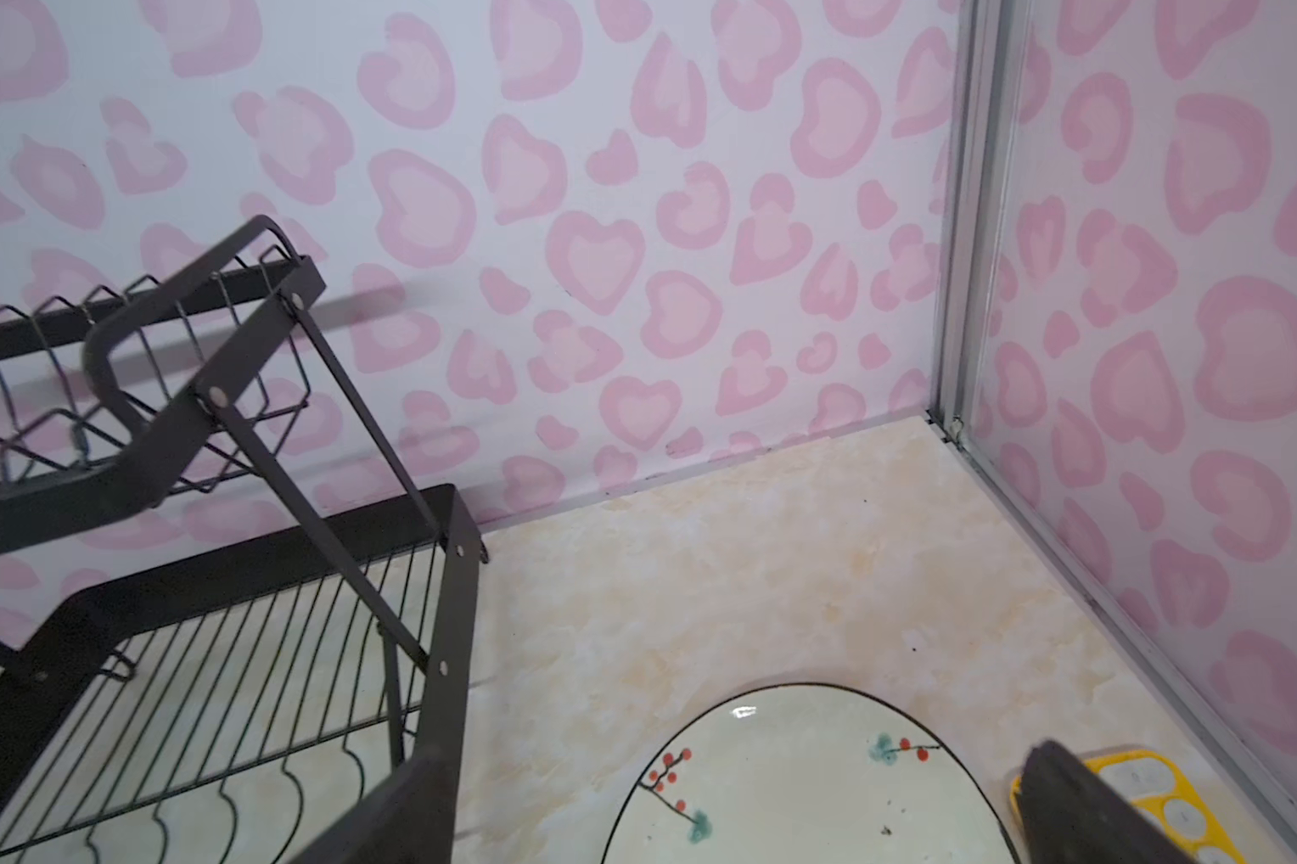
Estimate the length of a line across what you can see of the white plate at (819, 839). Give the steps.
Real size ≈ 19.1 cm
Edge pixels: (616, 823), (997, 823)
Size in the image = 997 − 616 = 381 px
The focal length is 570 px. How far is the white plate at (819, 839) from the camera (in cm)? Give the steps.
Distance = focal length × real size ÷ size in the image = 570 × 19.1 ÷ 381 = 28.6 cm
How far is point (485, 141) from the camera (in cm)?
38.1
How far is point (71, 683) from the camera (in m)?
0.40
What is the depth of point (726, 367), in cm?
51.0
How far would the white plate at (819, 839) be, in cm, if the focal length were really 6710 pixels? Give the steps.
Distance = focal length × real size ÷ size in the image = 6710 × 19.1 ÷ 381 = 336.4 cm
